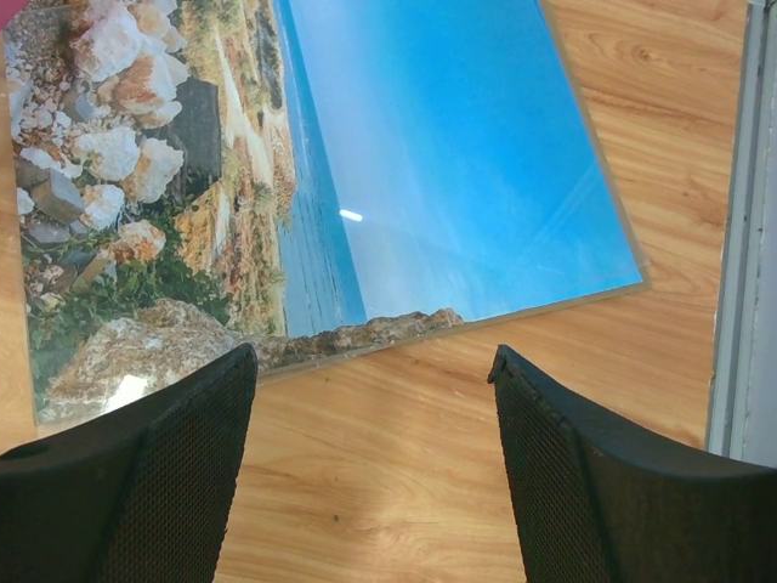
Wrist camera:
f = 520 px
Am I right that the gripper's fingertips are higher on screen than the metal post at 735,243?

No.

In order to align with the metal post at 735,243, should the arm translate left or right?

For the metal post at 735,243, it's right.

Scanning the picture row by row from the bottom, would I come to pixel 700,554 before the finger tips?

Yes.

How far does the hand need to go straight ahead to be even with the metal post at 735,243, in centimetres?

About 21.0 cm, forward only.

